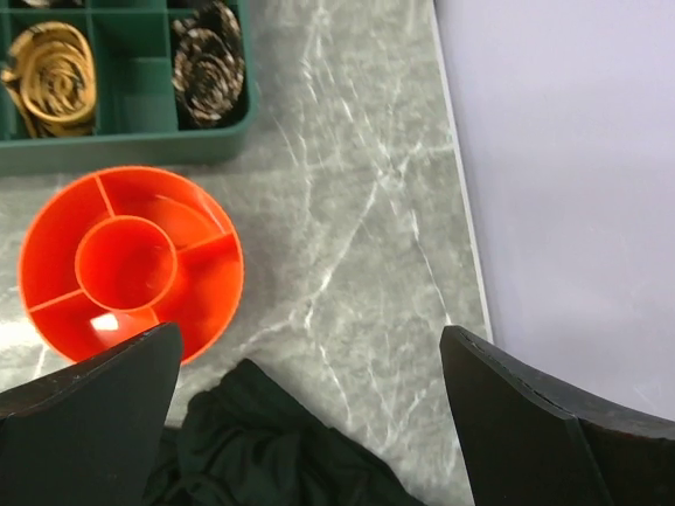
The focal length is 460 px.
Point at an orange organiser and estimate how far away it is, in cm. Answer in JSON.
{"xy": [132, 250], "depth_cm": 37.3}
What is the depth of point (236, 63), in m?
0.380
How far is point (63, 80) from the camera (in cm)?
37.5
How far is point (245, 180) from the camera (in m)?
0.438
